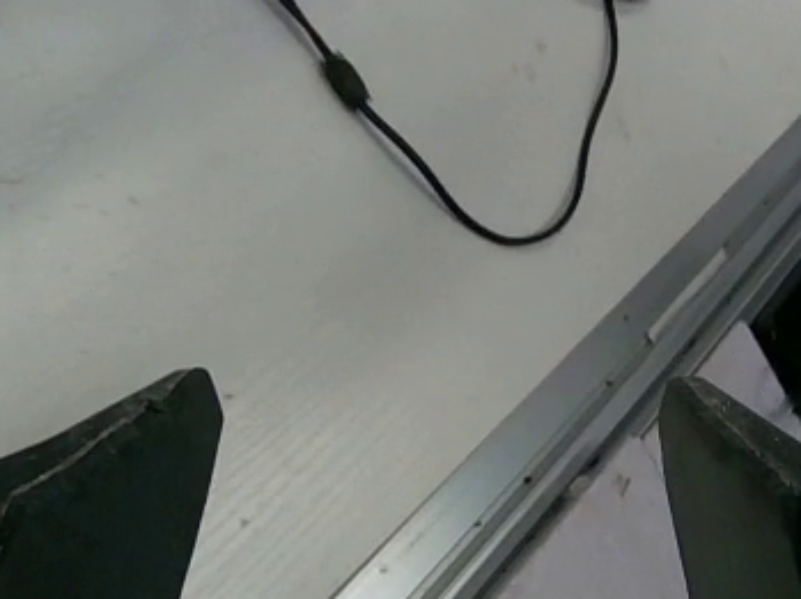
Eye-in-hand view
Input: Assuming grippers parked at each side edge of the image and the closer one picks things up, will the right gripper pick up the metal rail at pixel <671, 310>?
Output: yes
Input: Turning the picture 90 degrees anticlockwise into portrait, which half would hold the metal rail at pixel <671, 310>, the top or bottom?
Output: top
